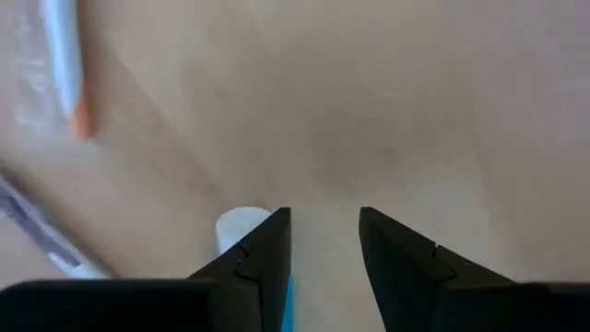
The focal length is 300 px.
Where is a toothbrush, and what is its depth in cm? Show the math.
Position in the image: (70, 70)
Edge pixels: (52, 71), (82, 67)
Span in the image = √((82 - 52)² + (71 - 67)²) = 30 px
Real span ≈ 1.1 cm
Depth = focal length · real span / span in the image = 300 · 1.1 / 30 = 11.0 cm
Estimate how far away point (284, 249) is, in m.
0.083
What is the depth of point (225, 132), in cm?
12.2
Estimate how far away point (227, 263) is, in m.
0.064
